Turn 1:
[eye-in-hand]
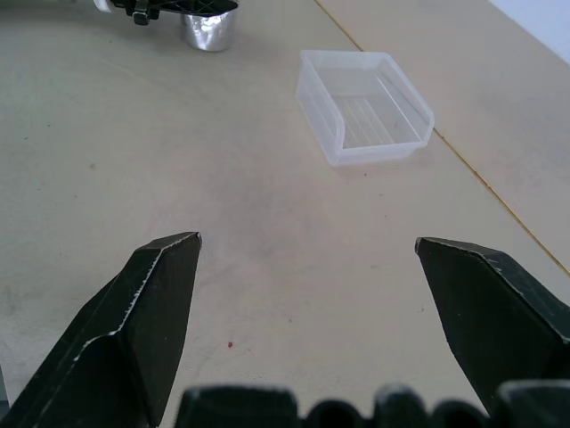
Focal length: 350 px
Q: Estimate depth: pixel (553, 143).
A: 0.414 metres.
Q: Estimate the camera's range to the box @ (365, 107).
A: 0.351 metres.
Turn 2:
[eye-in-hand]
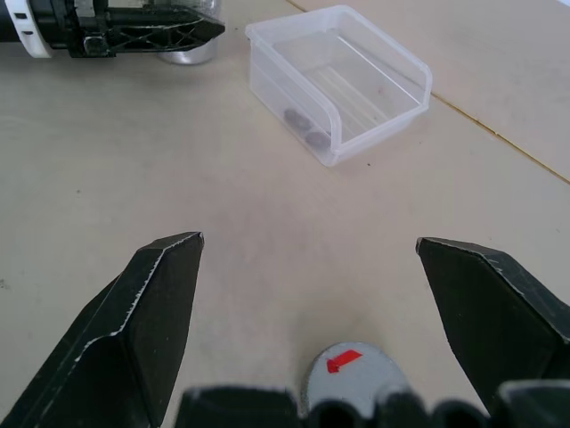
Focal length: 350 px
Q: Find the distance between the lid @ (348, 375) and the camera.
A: 0.151 metres.
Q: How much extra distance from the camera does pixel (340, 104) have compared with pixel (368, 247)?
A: 0.067 metres.
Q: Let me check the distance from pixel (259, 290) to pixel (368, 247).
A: 0.069 metres.
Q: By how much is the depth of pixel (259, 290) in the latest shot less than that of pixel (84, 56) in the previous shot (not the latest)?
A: 0.119 metres.
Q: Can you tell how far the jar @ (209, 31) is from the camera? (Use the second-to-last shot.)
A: 0.323 metres.
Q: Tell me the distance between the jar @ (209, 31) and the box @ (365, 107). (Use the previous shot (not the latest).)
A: 0.165 metres.
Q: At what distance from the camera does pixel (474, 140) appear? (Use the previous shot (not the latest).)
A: 0.375 metres.
